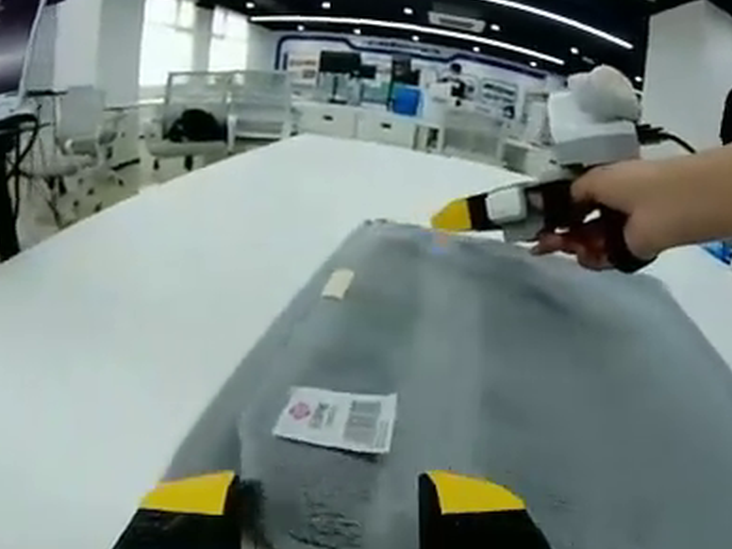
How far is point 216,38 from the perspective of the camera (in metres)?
5.214

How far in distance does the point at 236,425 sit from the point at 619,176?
0.265 meters

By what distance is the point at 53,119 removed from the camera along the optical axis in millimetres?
2327

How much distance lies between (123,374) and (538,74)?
283.34 inches

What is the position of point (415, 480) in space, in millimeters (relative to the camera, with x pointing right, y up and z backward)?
(20, -79, -139)

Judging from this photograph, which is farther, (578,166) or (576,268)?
(576,268)

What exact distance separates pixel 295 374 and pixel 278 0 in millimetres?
7027

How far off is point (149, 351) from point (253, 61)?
6.759 metres

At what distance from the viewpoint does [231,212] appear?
0.394m

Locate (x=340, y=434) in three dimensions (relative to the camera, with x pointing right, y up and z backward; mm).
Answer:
(-10, -66, -156)

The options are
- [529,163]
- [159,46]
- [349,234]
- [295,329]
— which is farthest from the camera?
[159,46]

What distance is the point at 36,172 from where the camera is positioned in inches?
75.34

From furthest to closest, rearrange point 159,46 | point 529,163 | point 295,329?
point 159,46 → point 529,163 → point 295,329

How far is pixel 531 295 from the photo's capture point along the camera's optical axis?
30.5 centimetres

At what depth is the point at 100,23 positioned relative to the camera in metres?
2.701

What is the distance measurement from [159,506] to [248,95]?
2.935 meters

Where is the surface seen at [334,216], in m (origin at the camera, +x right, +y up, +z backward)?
(-0.033, 0.062, -0.420)

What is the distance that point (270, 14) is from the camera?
5.507m

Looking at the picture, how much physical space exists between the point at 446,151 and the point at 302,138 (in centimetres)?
192.1

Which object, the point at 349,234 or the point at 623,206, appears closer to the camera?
the point at 623,206

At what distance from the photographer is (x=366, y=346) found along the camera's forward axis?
0.217 m

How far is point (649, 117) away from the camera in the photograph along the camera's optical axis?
9.599 feet

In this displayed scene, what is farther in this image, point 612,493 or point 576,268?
point 576,268
